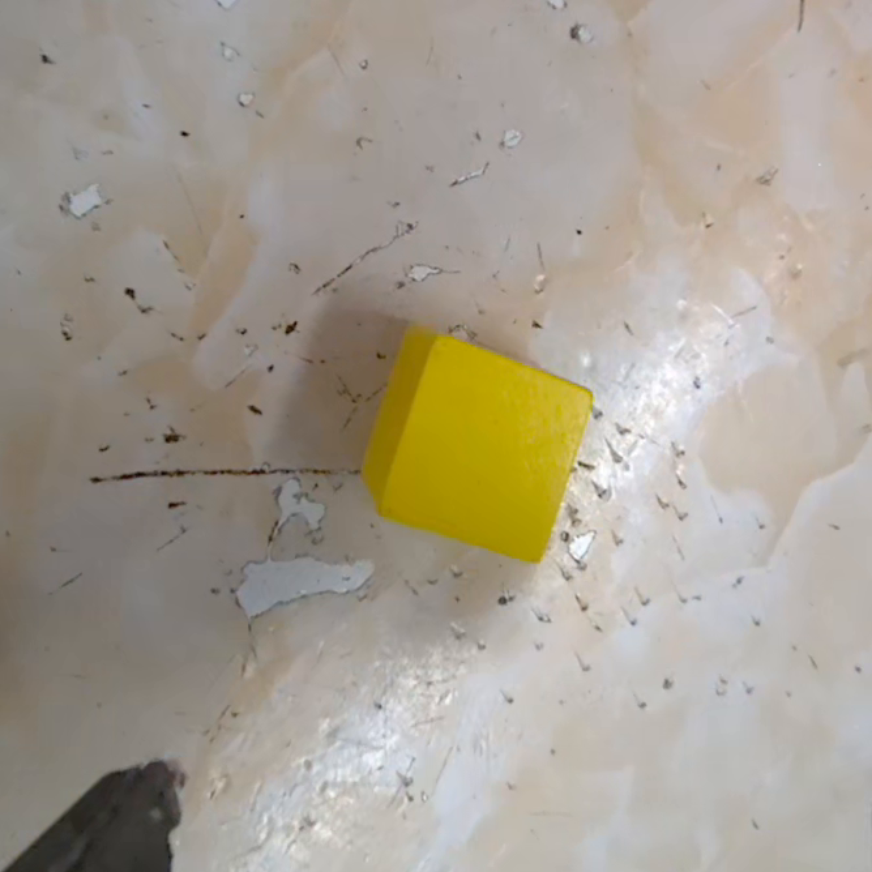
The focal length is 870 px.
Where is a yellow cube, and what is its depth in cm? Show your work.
Position in the image: (475, 461)
Opposite edges: (444, 536), (503, 355)
Span in the image = sqrt((503 - 444)^2 + (536 - 355)^2) = 190 px
Actual span ≈ 2.5 cm
Distance = focal length * actual span / span in the image = 870 * 2.5 / 190 = 11.4 cm
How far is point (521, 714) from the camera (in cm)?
15.2
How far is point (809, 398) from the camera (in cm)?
16.4
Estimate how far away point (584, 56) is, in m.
0.15
